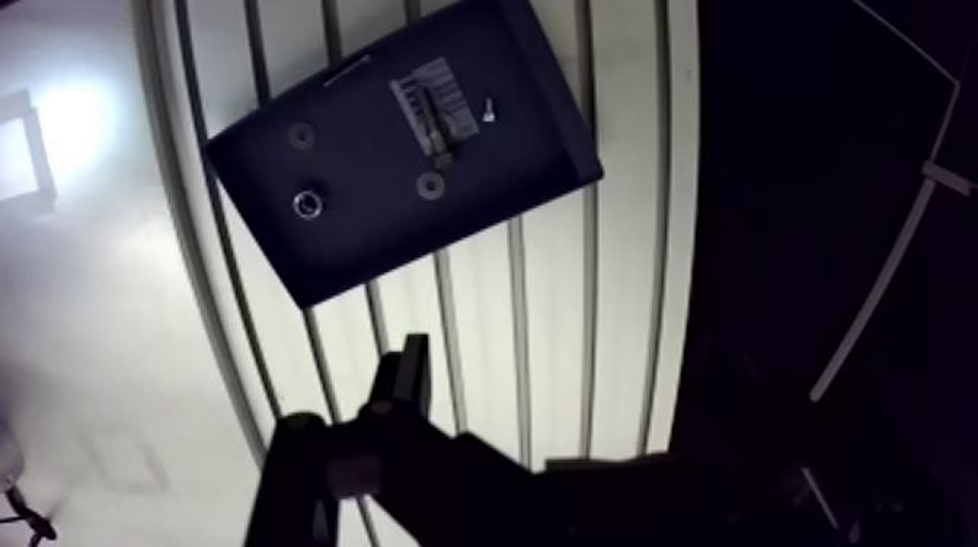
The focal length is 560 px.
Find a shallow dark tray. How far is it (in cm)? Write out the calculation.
Position in the image: (524, 115)
Edge pixels: (356, 53), (444, 246)
Apparent size = √((444 - 356)² + (246 - 53)²) = 212 px
Physical size ≈ 12.8 cm
Distance = focal length × physical size / apparent size = 560 × 12.8 / 212 = 33.8 cm
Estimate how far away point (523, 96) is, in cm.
31.8
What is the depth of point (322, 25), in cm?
30.3
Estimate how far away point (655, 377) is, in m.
0.414
